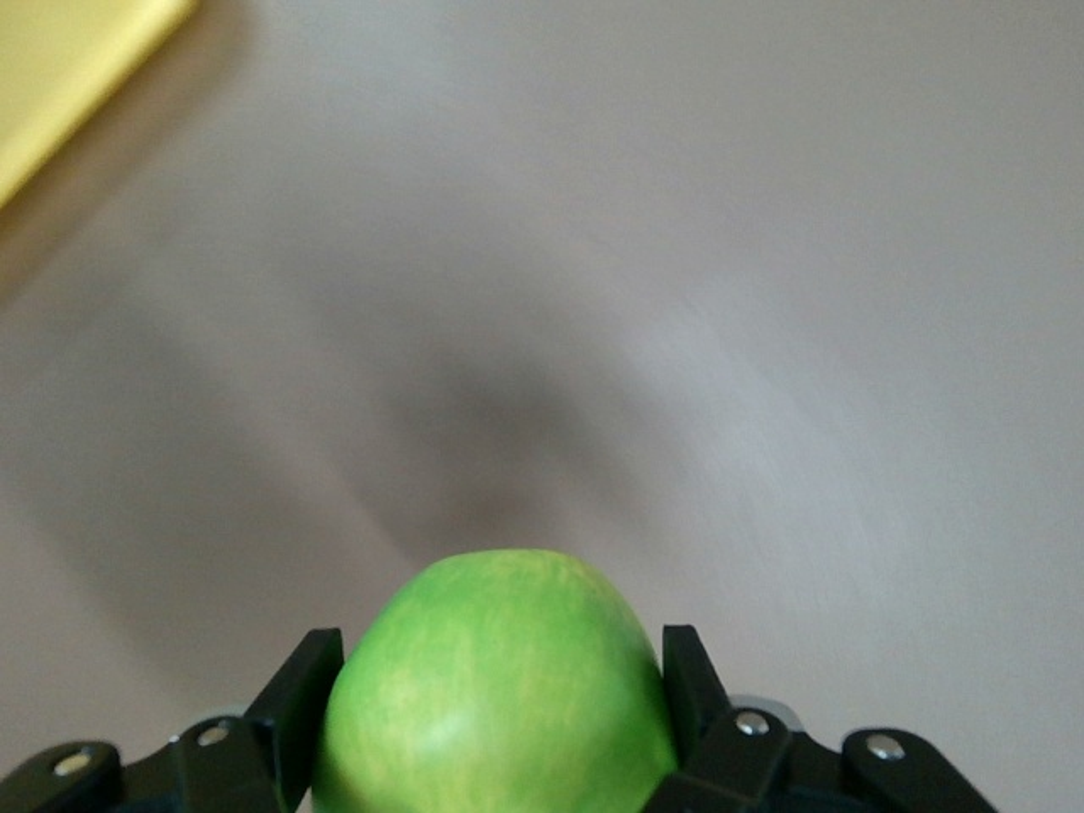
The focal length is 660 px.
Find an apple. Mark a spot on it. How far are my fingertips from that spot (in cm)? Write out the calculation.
Where the fingertips would meet: at (502, 647), depth ≈ 16.4 cm
Apple: at (498, 690), depth ≈ 11.4 cm
Forward = object depth - fingertip depth = 11.4 - 16.4 = -5.0 cm
Right of the fingertips ≈ 0.3 cm
Down from the fingertips ≈ -1.1 cm
Total distance = √(forward² + right² + down²) = √((-5.0)² + 0.3² + (-1.1)²) = 5.1 cm
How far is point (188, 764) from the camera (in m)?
0.100
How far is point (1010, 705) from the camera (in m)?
0.273
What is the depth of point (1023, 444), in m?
0.271
